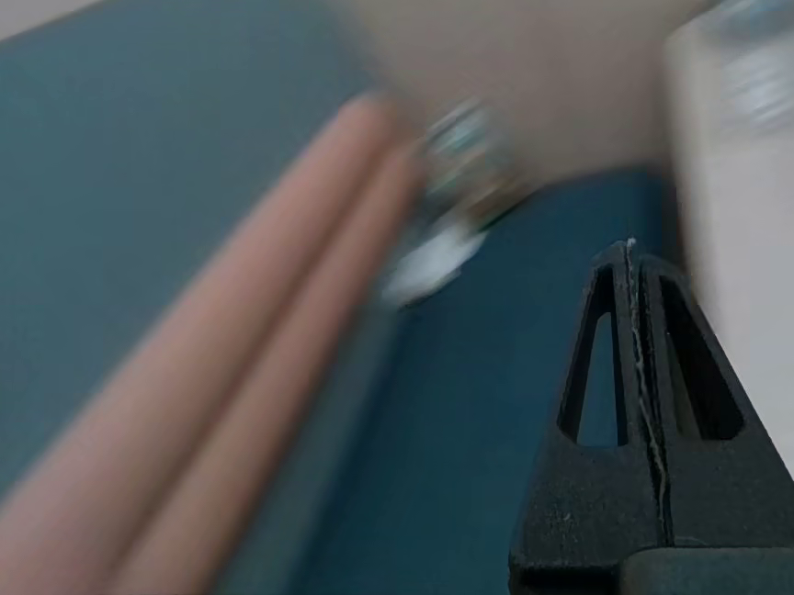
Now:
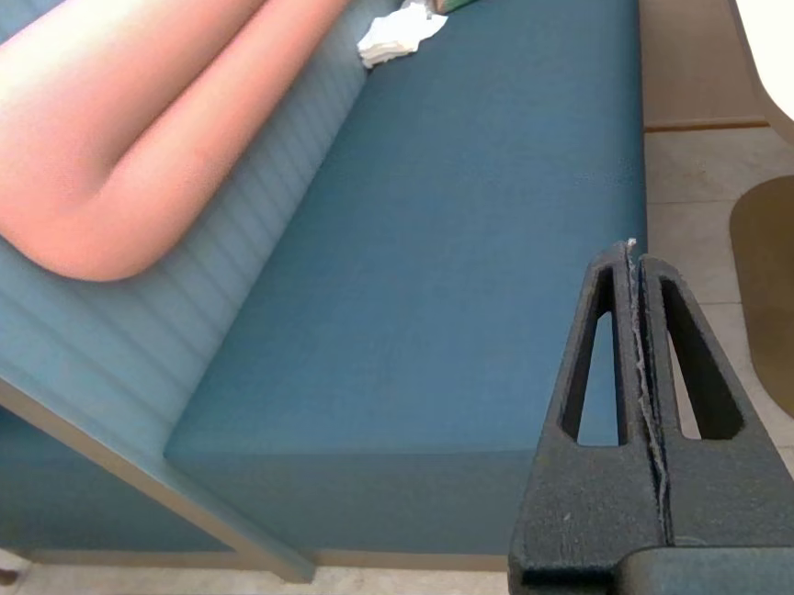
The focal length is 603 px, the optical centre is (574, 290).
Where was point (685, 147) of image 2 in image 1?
hidden
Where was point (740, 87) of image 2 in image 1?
hidden
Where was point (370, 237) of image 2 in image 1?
[401, 536]
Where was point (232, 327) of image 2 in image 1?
out of view
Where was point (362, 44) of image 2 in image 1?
[402, 282]
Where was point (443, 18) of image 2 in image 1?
[481, 236]
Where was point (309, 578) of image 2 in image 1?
out of view
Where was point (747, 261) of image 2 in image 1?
out of view
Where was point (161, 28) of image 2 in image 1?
[181, 407]
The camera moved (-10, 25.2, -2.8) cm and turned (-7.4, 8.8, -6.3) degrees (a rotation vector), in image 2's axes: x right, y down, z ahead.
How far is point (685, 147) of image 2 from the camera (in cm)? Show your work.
In image 1: hidden, so can't triangulate
Depth ~ 165.3 cm
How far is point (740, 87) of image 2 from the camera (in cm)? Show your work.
In image 1: hidden, so can't triangulate
Depth ~ 162.1 cm
